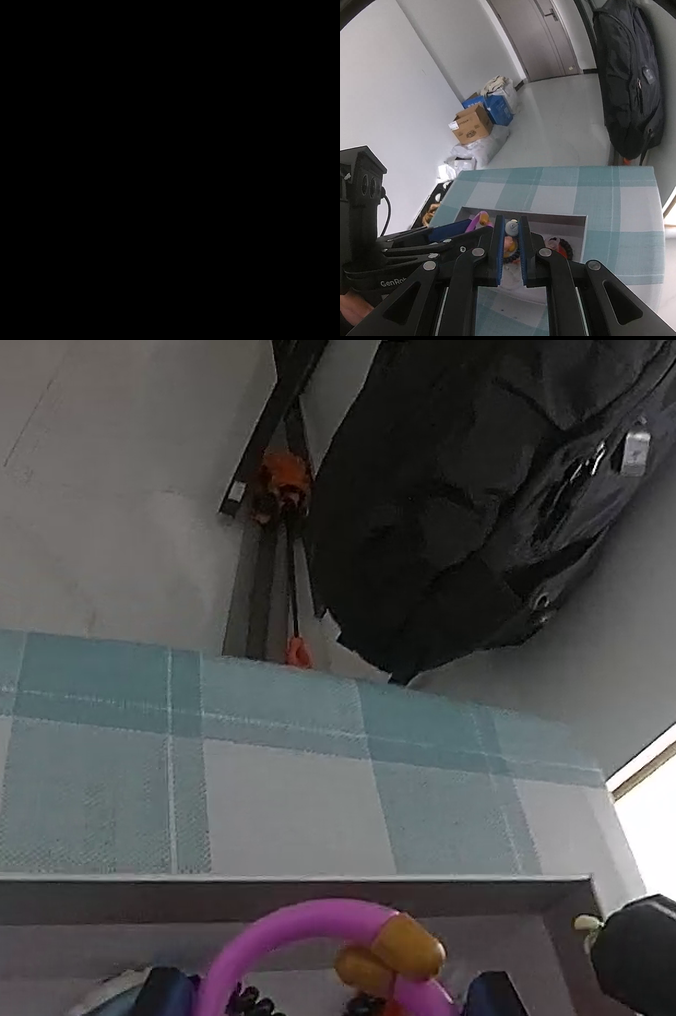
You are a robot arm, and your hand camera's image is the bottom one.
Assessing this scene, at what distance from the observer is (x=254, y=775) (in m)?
0.24

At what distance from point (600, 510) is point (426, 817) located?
293 millimetres

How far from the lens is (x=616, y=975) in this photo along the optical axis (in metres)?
0.10

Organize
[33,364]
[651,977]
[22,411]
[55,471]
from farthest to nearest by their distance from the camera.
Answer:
1. [33,364]
2. [22,411]
3. [55,471]
4. [651,977]

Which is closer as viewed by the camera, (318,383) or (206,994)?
(206,994)

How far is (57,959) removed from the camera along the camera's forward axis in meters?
0.15

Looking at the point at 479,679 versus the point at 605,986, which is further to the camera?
the point at 479,679

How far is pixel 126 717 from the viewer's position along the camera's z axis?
9.39 inches

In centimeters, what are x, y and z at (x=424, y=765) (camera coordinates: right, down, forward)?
(3.7, 3.7, 28.6)

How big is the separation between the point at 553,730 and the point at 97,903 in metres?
0.27

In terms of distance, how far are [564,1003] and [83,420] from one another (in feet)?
4.31

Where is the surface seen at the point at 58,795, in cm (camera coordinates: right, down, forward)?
(-9.2, 3.6, 20.5)

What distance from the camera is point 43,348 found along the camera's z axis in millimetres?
1364

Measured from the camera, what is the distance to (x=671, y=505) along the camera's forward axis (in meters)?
0.44

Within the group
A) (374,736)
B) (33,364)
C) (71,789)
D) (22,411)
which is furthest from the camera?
(33,364)

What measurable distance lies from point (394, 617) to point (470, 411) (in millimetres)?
177

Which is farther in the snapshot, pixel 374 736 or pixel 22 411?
pixel 22 411

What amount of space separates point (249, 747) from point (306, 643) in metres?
0.71

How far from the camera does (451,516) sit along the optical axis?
46.3cm

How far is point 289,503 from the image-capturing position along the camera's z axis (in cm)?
110.2

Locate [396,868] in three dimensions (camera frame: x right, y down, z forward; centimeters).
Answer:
(2.2, 7.1, 24.3)

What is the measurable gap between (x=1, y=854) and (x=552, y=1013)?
0.598 feet

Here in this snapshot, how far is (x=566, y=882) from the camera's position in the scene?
186mm
